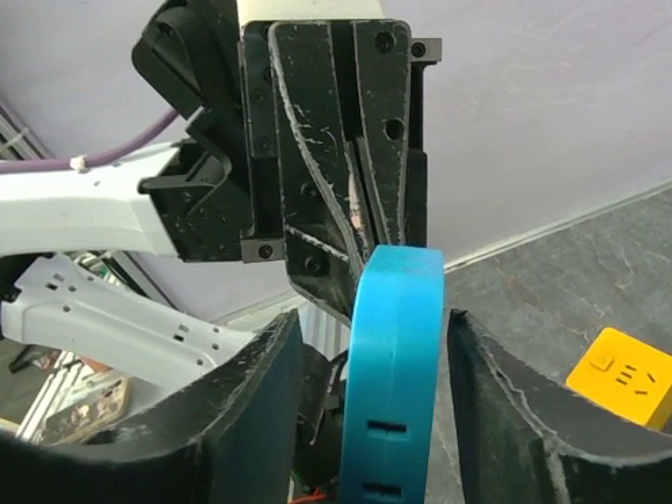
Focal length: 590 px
### Moving forward 20cm along where it's aimed, does the hand stay short of the yellow cube?
nope

### From the jaws, how far left or right is the yellow cube in cm? Use a full sentence.
In the left-right direction, the yellow cube is displaced from the claw by 17.0cm right.

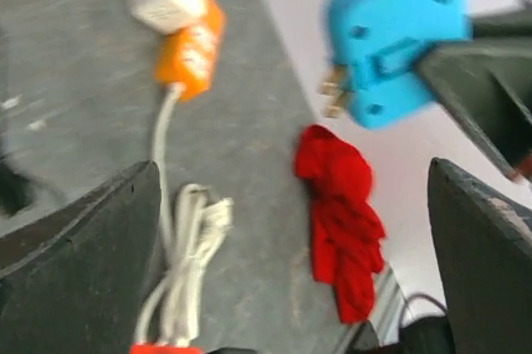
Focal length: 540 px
### Moving forward 10cm along where it's aimed, does the hand stay short of the blue adapter block located at 397,11?
nope

### From the jaws, how far left or right is the blue adapter block located at 397,11 in cm? Use a full sentence.
In the left-right direction, the blue adapter block located at 397,11 is displaced from the claw by 4.0cm right.

